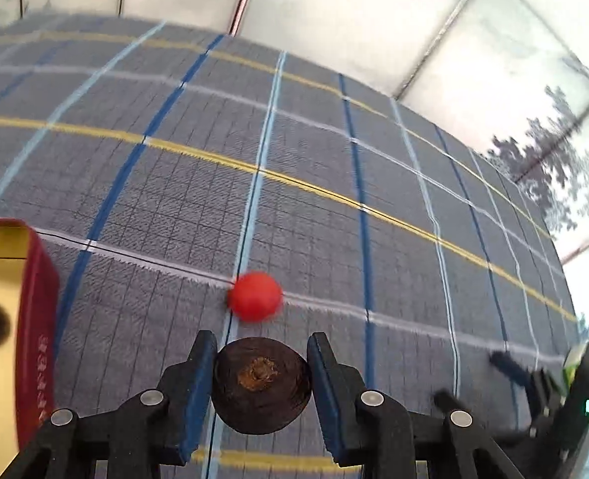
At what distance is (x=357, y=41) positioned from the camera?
0.676 metres

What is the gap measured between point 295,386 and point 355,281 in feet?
0.484

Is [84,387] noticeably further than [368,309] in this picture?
No

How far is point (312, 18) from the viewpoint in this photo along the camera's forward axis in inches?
24.80

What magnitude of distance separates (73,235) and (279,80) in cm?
31.9

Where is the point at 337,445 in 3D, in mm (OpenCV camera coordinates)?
(12, 49, 61)

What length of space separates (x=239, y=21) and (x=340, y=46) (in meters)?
0.270

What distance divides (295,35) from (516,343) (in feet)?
2.625

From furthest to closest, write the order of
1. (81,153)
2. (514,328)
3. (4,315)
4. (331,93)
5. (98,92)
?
(331,93)
(514,328)
(98,92)
(81,153)
(4,315)

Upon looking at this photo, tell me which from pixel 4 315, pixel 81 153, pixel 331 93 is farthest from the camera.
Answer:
pixel 331 93

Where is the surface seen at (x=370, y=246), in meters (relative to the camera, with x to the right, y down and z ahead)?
(0.067, 0.006, 0.265)

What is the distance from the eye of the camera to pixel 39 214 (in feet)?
0.525

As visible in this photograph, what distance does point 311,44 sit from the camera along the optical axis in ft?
2.269

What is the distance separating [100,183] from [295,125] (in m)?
0.210

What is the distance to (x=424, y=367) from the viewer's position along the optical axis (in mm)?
221

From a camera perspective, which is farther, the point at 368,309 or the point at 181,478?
the point at 368,309

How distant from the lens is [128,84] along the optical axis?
0.264 meters

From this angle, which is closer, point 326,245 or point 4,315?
point 4,315

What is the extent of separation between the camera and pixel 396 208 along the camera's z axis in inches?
12.29

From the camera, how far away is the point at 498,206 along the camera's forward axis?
0.468 metres

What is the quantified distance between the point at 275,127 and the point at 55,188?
218 mm

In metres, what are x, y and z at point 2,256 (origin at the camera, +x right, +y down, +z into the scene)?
(-0.184, 0.007, 0.127)

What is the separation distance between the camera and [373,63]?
722mm
